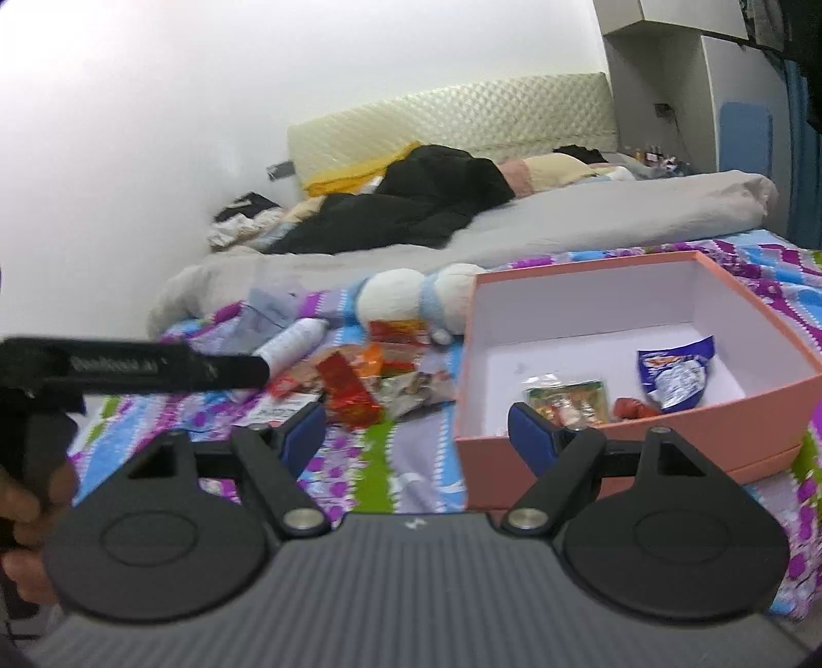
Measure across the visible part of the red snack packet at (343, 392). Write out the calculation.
True span ≈ 10.2 cm
Edges: (321, 361), (368, 426)
Span in the image = √((368 − 321)² + (426 − 361)²) = 80 px
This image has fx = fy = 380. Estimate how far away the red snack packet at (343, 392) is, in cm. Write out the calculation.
Distance = focal length × true span / span in the image = 380 × 10.2 / 80 = 48.4 cm
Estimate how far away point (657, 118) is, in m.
1.691
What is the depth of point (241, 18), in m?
1.621
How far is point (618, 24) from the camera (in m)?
1.313
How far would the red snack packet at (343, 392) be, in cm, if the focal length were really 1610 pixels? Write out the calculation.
Distance = focal length × true span / span in the image = 1610 × 10.2 / 80 = 205.3 cm
